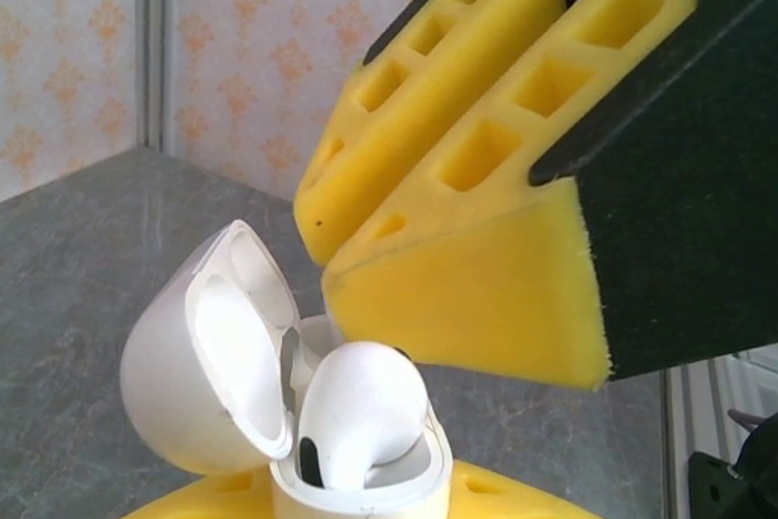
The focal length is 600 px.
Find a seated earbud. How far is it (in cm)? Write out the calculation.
Location: (364, 405)
Endpoints: (302, 404), (422, 431)
Apparent size = √((422 − 302)² + (431 − 404)²) = 123 px
Real size ≈ 1.4 cm
Distance from the camera = focal length × real size ÷ apparent size = 600 × 1.4 ÷ 123 = 6.8 cm
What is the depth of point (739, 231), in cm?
7.3
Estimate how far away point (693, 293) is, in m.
0.08
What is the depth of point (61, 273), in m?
0.56
